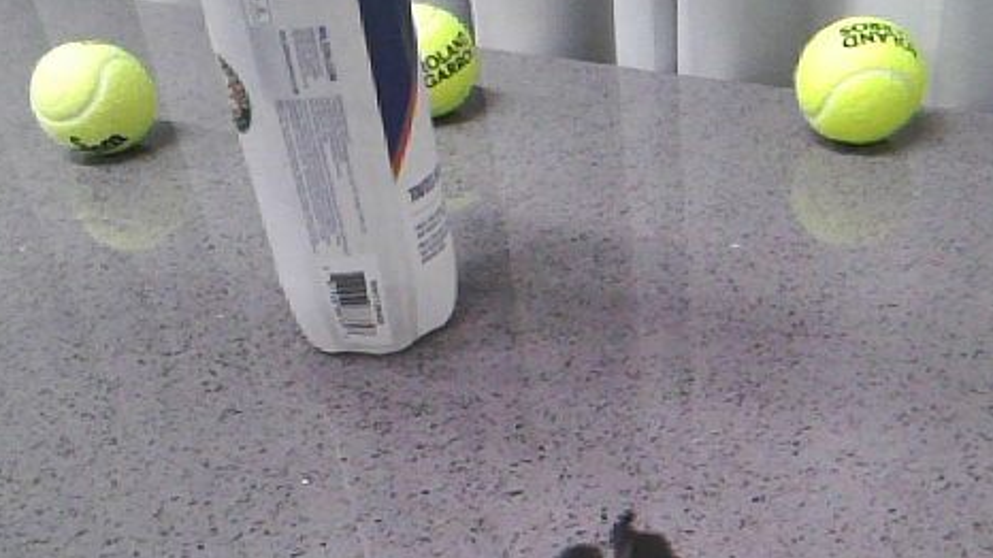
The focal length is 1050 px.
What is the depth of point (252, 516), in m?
0.366
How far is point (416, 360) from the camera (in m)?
0.438
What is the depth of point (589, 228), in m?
0.528
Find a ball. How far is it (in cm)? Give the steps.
Pixel: (861, 77)
Opposite edges: (795, 80), (925, 80)
Apparent size = 925 - 795 = 130 px
Real size: about 6.8 cm
Depth = focal length * real size / apparent size = 1050 * 6.8 / 130 = 54.9 cm
